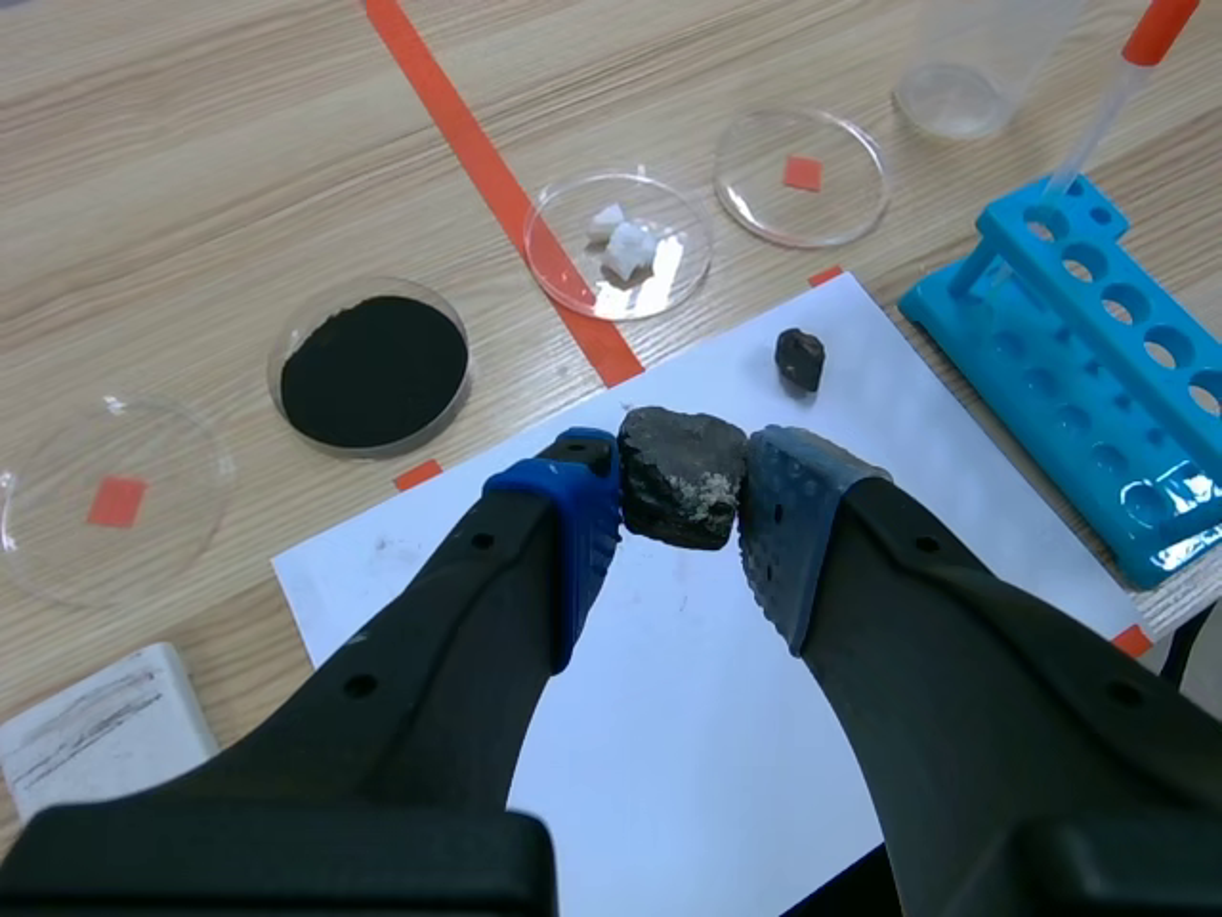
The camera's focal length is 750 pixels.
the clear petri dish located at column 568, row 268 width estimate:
93mm
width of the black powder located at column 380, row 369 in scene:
85mm
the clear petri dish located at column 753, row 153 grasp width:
94mm
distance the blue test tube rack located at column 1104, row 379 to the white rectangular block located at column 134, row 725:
413mm
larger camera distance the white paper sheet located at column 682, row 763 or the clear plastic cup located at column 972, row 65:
the clear plastic cup
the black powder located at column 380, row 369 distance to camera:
340mm
